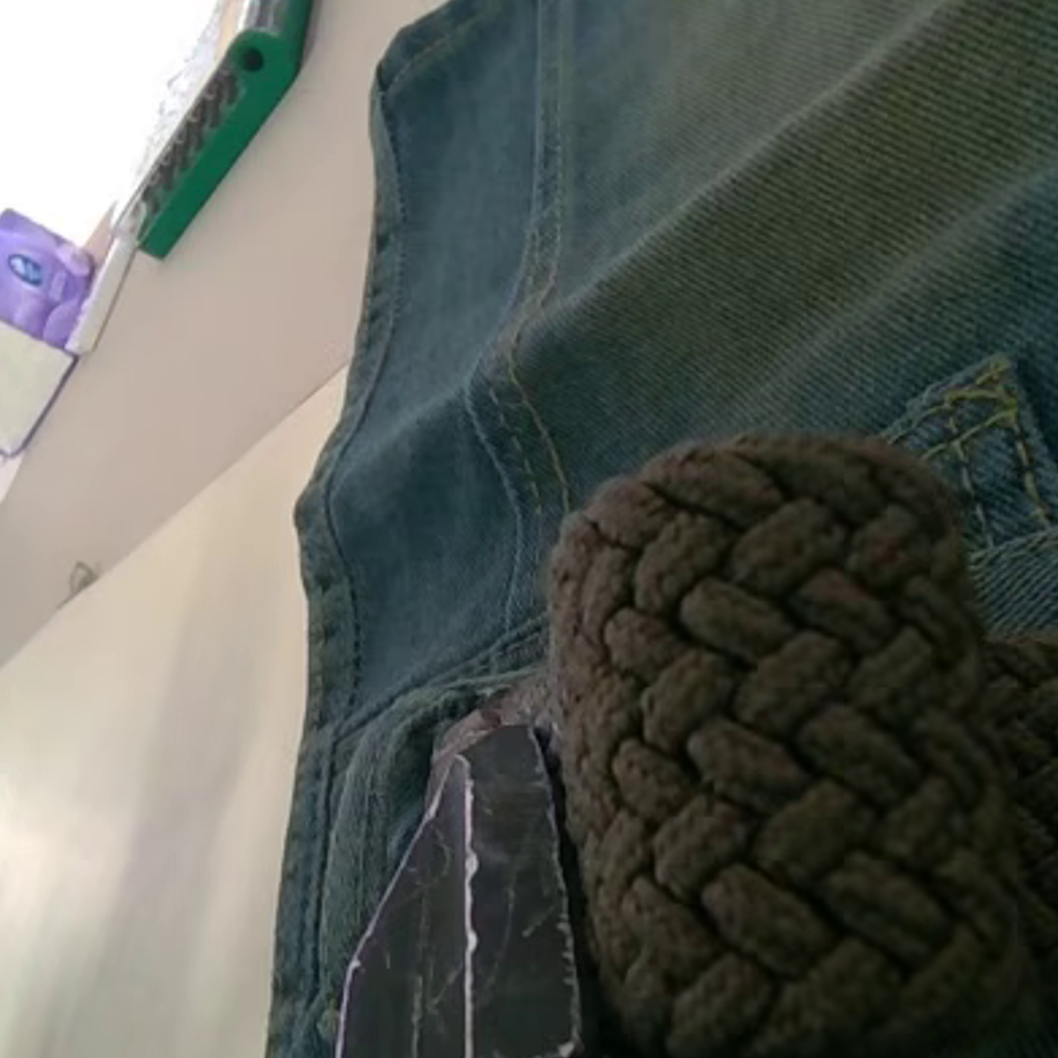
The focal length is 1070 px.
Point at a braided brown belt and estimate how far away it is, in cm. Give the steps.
Pixel: (872, 826)
Opposite edges: (956, 520), (956, 1043)
Size in pixels = 1043 − 520 = 523 px
Actual size ≈ 3.0 cm
Distance = focal length × actual size / size in pixels = 1070 × 3.0 / 523 = 6.1 cm
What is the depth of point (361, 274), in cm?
31.6
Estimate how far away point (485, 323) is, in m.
0.227
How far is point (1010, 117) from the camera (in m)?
0.132
